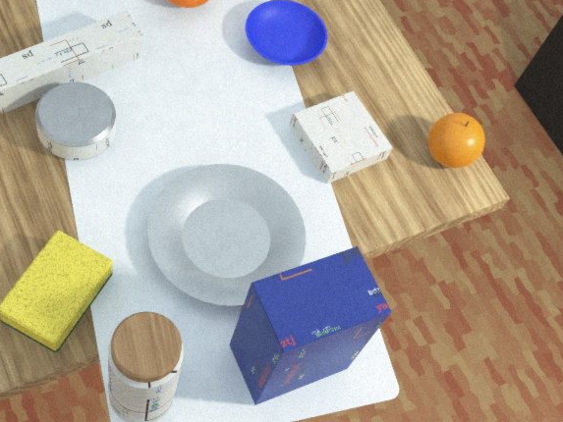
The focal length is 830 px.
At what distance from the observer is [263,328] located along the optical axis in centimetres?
70.1

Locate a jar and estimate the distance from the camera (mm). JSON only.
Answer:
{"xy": [143, 367], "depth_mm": 656}

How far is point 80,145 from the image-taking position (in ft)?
2.87

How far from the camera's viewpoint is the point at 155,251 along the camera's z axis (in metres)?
0.85

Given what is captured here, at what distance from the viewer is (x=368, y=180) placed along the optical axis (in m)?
0.96

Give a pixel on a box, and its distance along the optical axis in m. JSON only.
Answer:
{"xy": [307, 324], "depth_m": 0.686}

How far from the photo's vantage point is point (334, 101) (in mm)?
969

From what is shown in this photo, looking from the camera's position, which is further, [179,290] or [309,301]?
[179,290]

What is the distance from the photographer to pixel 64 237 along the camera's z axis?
0.82 m

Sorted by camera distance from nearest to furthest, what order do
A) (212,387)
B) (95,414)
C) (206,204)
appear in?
(212,387)
(206,204)
(95,414)

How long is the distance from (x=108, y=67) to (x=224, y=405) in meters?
0.42

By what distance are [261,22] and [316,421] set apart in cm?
99.6

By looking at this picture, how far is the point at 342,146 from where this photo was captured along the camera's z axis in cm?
94.0

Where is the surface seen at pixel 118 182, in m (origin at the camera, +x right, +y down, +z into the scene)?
(-0.177, -0.031, 0.897)

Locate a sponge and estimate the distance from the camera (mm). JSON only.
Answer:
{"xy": [55, 290], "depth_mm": 794}

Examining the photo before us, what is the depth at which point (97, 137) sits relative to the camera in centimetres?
88.1

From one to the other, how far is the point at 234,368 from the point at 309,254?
0.15 meters

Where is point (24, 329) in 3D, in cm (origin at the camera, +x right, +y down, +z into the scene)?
(-24.4, 11.2, 78.0)

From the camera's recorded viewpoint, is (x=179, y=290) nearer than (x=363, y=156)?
Yes

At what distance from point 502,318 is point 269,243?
1.20 metres
